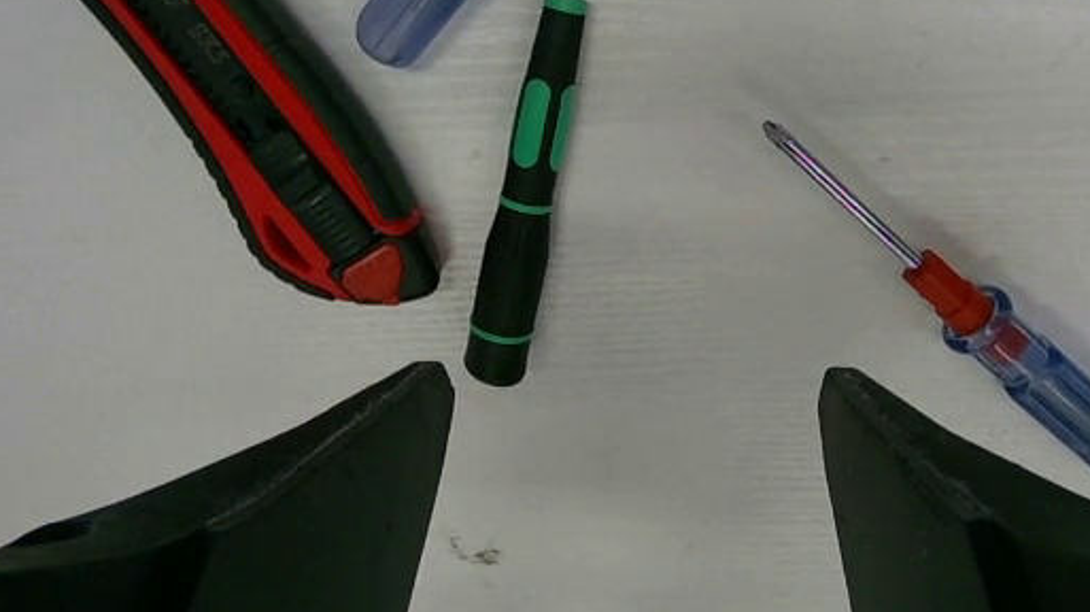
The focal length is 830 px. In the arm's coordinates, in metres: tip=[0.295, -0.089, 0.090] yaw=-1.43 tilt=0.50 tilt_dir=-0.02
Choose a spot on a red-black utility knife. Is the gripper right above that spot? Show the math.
Red-black utility knife: pixel (205, 64)
Spot straight below the gripper: (619, 245)
Offset right in the image ≈ -0.092 m
Offset up in the image ≈ 0.048 m
Image right, in the arm's axes = (cos(yaw), sin(yaw)) = (cos(-1.43), sin(-1.43)) = (0.140, -0.990)
Image up, in the arm's axes = (-sin(yaw), cos(yaw)) = (0.990, 0.140)
Move = offset right × image right + offset up × image up = -0.092 × (0.140, -0.990) + 0.048 × (0.990, 0.140) = (0.035, 0.098) m
Target = tip + move = (0.295, -0.089) + (0.035, 0.098) = (0.330, 0.009) m
Distance to move = √(0.035² + 0.098²) = 0.104 m
Lined up (within 0.02 m)? 0.104 ≥ 0.02, so no
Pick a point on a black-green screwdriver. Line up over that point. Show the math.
Black-green screwdriver: pixel (523, 213)
Spot straight below the gripper: (619, 245)
Offset right in the image ≈ -0.023 m
Offset up in the image ≈ 0.012 m
Image right, in the arm's axes = (cos(yaw), sin(yaw)) = (cos(-1.43), sin(-1.43)) = (0.140, -0.990)
Image up, in the arm's axes = (-sin(yaw), cos(yaw)) = (0.990, 0.140)
Move = offset right × image right + offset up × image up = -0.023 × (0.140, -0.990) + 0.012 × (0.990, 0.140) = (0.009, 0.024) m
Target = tip + move = (0.295, -0.089) + (0.009, 0.024) = (0.304, -0.065) m
Distance to move = √(0.009² + 0.024²) = 0.026 m
Lined up before moving (within 0.02 m)? 0.026 ≥ 0.02, so no
